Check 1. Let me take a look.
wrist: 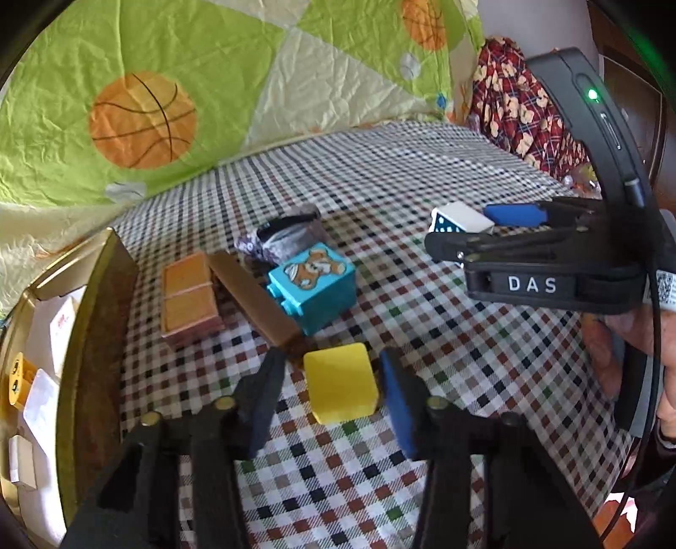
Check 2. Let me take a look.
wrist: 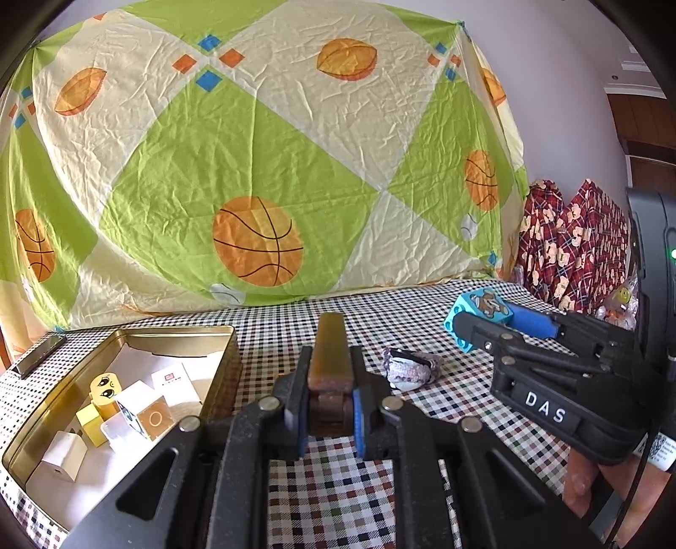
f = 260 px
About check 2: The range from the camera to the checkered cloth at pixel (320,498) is 13.8 cm.
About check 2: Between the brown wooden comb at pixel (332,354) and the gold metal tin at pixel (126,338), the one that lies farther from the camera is the gold metal tin.
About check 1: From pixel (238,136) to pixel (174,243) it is 20.4 cm.
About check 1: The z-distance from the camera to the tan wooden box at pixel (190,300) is 15.2 cm.
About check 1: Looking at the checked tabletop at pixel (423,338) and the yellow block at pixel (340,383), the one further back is the checked tabletop.
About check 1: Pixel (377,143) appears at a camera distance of 35.2 cm.
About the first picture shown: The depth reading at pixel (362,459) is 10.0 cm.
